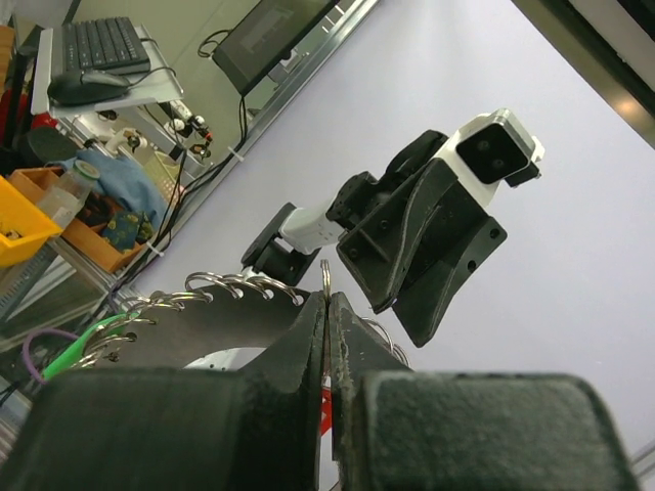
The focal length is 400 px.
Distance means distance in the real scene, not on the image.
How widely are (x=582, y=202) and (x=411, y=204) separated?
641 mm

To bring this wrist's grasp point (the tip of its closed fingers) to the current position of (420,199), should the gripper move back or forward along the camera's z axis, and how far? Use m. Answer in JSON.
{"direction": "forward", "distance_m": 0.122}

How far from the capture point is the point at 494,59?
2.361 feet

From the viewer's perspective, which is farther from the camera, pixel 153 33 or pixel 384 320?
pixel 153 33

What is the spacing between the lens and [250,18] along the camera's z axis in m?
0.784

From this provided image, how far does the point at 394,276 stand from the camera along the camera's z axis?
0.234 m

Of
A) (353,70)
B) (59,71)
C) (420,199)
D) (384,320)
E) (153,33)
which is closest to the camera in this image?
(420,199)

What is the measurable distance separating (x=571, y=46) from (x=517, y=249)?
6.419 ft

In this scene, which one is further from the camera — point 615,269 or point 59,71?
point 615,269

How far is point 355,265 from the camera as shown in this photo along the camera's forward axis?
0.282 meters

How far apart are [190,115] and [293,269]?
141.5 cm

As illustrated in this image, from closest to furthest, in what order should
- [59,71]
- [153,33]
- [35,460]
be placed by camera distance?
1. [35,460]
2. [59,71]
3. [153,33]

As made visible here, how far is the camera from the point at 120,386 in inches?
1.33

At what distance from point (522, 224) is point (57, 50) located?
0.884 metres

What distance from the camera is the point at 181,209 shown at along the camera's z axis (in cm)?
80.3

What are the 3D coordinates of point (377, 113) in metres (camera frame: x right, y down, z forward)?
(0.086, -0.258, 0.752)

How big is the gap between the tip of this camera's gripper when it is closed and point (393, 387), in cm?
11.6

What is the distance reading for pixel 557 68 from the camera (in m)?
0.713

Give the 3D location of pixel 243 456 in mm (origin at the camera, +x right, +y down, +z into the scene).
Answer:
(-7, 16, 31)

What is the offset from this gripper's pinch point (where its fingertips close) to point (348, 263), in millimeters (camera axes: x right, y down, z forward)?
(13, -9, 133)

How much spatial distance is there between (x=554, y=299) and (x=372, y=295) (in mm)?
688

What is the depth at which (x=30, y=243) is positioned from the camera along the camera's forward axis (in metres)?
0.635

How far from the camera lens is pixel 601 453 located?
3.0 centimetres

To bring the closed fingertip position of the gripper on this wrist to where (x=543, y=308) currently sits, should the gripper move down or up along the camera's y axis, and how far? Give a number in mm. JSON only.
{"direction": "down", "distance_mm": 97}

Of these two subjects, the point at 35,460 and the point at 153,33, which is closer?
the point at 35,460

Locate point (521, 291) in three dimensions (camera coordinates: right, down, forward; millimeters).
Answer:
(375, 81, 785)
